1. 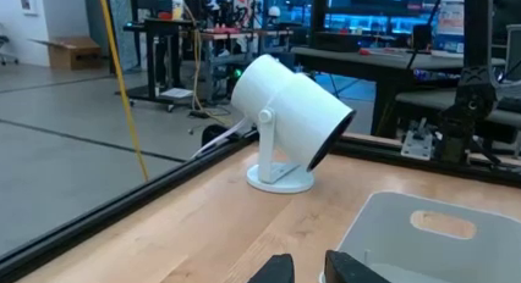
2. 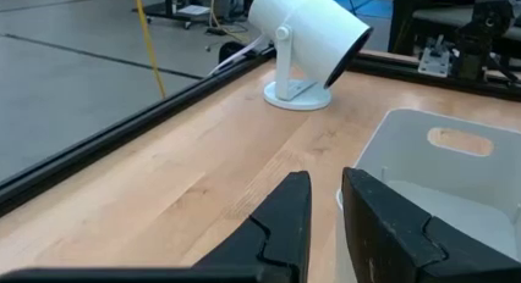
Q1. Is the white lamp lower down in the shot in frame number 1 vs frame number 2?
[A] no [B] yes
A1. B

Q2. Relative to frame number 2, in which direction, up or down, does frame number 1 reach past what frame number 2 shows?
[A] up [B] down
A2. A

